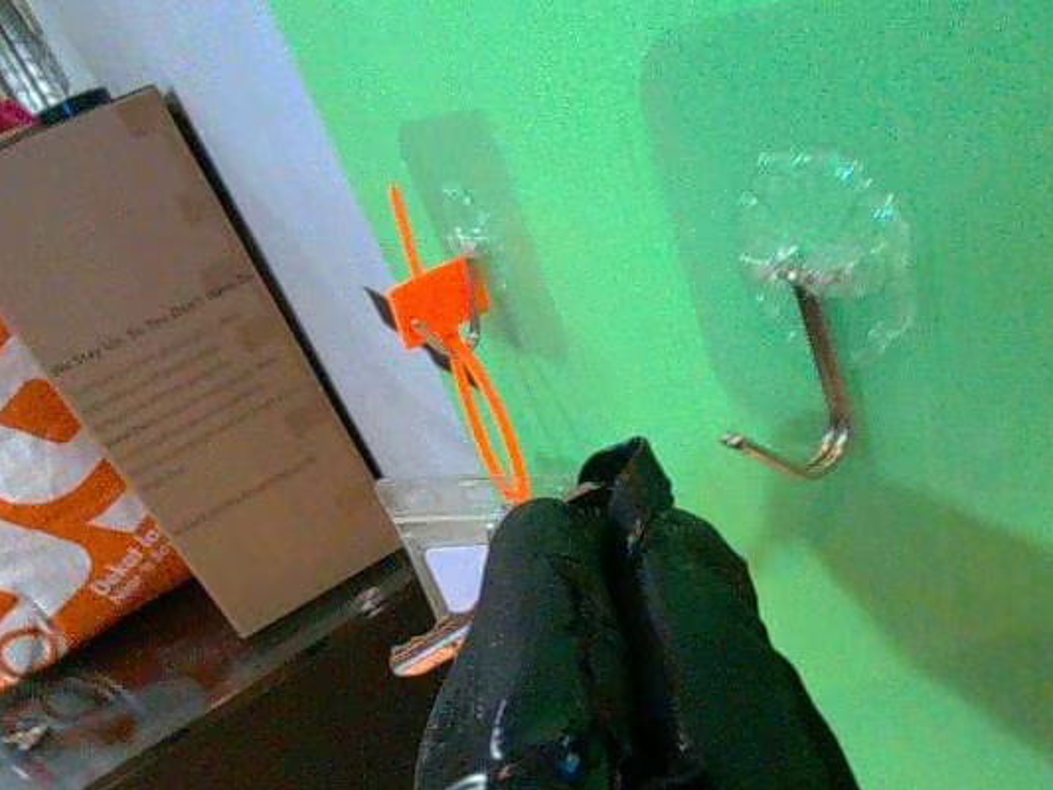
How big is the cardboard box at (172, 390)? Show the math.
Real size ≈ 38.1 cm
Endpoints: (30, 135), (294, 607)
Size in the image = √((294 − 30)² + (607 − 135)²) = 541 px
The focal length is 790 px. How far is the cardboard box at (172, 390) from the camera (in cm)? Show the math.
Depth = focal length × real size ÷ size in the image = 790 × 38.1 ÷ 541 = 55.6 cm
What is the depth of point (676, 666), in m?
0.07
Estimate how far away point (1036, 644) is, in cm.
9.3
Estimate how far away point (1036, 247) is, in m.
0.07
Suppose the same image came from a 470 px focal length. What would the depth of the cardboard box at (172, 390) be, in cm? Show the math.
Depth = focal length × real size ÷ size in the image = 470 × 38.1 ÷ 541 = 33.1 cm
